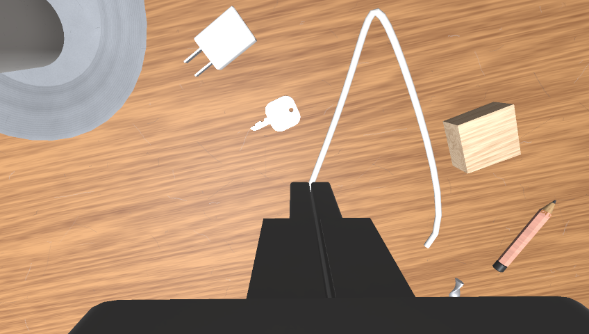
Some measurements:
Is it more than 0.1 m from the camera to the point at (436, 19)? (Y/N)
Answer: Y
Is it more than 0.12 m from the camera to the block near (483, 136)? (Y/N)
Answer: Y
Is it more than 0.6 m from the camera to the pencil near (524, 237)? (Y/N)
Answer: N
Is it more than 0.3 m from the camera to the charger near (223, 40)? (Y/N)
Answer: N
Is it more than 0.3 m from the camera to the plate near (78, 72)? (Y/N)
Answer: N
Is it more than 0.5 m from the camera to the point at (417, 115)? (Y/N)
Answer: N
the depth at the key near (280, 115)?
Answer: 0.240 m
